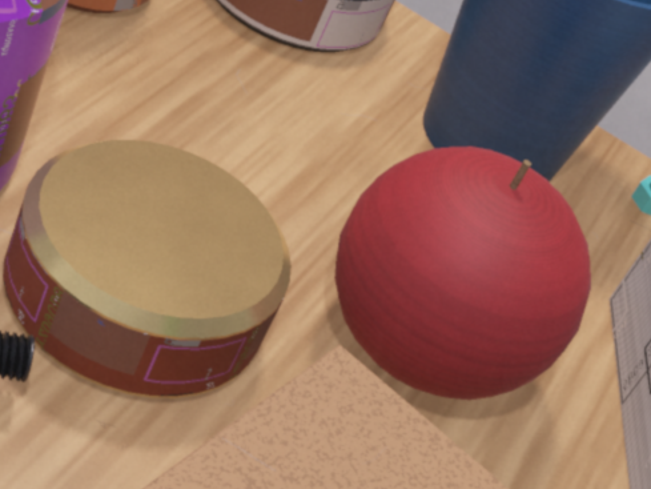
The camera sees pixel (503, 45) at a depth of 54.3 cm.
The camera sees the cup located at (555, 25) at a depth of 52.7 cm.
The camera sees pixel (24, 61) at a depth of 42.8 cm.
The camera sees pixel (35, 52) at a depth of 43.1 cm.
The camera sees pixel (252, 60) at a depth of 58.9 cm.
